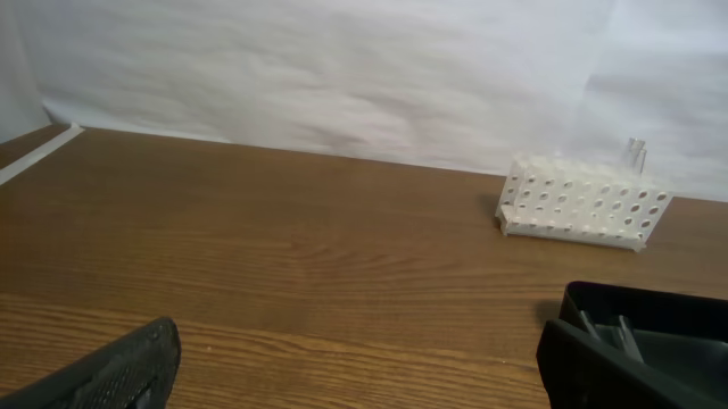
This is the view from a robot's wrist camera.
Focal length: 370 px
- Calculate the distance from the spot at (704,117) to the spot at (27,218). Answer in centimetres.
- roughly 93.2 cm
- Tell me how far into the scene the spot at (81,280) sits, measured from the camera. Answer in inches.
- Maybe 13.5 in.
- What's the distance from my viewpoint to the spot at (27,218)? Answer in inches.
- 16.4 in from the camera.
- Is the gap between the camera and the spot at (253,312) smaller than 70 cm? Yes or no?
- Yes
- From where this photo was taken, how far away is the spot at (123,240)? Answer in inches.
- It's 15.6 in away.
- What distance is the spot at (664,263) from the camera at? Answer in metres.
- That's 0.451 m.
